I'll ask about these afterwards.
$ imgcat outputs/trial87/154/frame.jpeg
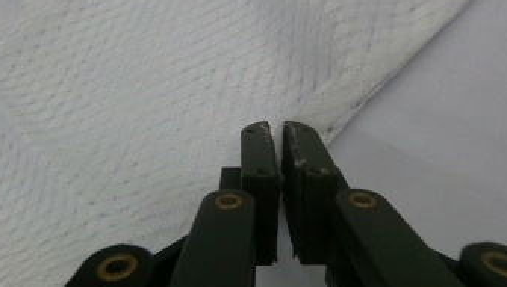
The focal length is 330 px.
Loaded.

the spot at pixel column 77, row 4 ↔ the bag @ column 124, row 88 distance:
6 cm
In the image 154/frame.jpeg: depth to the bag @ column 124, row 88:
15 cm
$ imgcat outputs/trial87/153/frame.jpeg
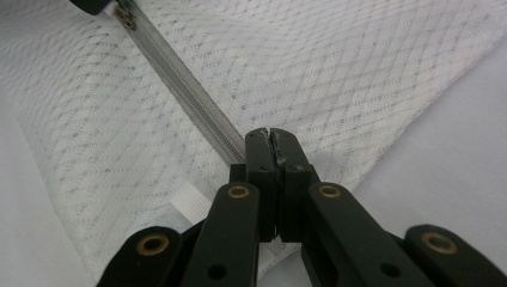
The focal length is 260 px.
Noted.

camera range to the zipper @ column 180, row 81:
13 cm
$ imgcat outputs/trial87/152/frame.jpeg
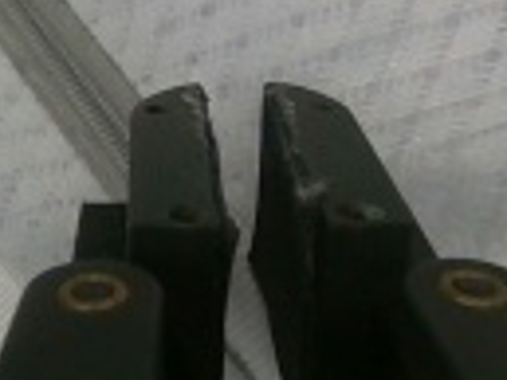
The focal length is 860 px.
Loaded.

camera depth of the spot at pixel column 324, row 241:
7 cm
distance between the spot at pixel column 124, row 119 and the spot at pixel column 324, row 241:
4 cm
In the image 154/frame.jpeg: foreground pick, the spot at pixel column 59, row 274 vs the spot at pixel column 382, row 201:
the spot at pixel column 382, row 201
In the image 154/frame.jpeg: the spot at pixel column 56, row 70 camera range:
17 cm
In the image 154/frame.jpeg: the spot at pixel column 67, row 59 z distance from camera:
17 cm
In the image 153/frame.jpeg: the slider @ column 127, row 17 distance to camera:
15 cm
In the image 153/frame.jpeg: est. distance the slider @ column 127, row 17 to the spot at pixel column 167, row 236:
15 cm
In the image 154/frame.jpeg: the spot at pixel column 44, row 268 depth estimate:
11 cm
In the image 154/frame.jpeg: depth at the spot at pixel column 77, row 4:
17 cm
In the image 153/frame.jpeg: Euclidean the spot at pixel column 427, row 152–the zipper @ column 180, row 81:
11 cm
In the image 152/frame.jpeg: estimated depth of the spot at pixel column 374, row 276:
7 cm
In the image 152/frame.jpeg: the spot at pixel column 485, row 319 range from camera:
7 cm
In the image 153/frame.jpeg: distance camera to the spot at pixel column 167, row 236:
6 cm
